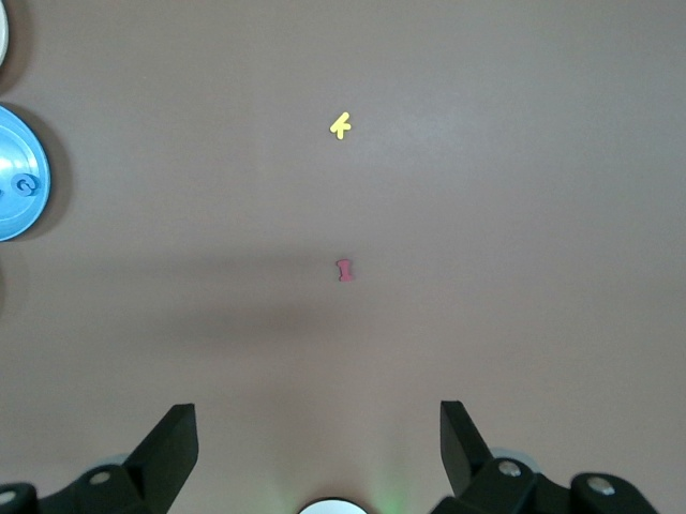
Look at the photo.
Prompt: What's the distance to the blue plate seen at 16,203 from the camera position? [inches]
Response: About 23.5 inches

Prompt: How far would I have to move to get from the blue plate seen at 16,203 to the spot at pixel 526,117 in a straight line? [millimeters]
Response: About 743 millimeters

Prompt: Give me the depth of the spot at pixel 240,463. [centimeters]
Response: About 67.8 centimeters

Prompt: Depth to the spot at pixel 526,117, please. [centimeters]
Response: About 57.9 centimeters

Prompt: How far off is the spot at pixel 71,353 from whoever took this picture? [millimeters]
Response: About 645 millimeters

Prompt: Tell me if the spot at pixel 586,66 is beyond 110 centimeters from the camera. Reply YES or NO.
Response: NO

